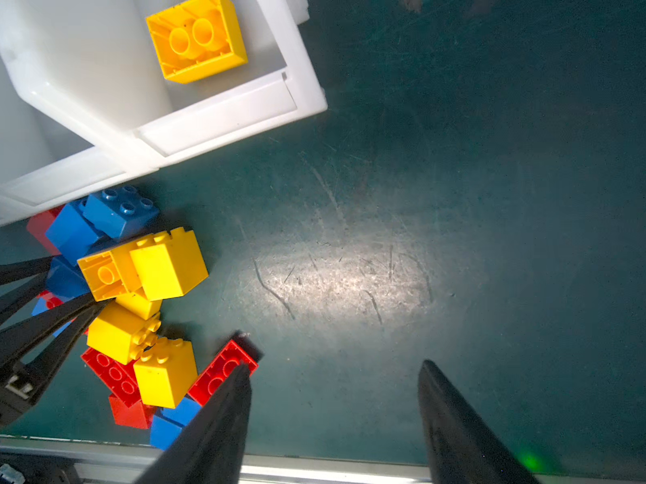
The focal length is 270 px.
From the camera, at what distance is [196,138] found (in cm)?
16.0

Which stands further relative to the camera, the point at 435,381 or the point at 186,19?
the point at 186,19

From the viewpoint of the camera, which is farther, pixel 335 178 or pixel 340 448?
pixel 340 448

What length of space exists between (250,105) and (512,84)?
151 mm

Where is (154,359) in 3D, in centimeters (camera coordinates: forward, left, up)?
(23.6, 14.2, -9.2)

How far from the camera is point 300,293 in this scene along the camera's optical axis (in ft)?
0.72

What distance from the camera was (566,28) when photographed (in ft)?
0.46

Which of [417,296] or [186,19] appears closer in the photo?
[186,19]

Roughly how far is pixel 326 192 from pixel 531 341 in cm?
17.7

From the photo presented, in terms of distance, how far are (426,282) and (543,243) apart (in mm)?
77

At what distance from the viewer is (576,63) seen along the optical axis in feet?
0.47

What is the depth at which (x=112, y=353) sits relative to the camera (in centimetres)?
23.4

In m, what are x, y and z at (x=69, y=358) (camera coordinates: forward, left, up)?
(0.295, 0.265, -0.114)

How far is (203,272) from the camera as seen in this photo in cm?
22.5

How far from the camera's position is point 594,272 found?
0.17 meters

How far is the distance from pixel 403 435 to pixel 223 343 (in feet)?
0.57

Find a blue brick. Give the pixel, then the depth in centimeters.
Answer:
(64, 279), 21.8 centimeters

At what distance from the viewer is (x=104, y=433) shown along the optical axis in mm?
318
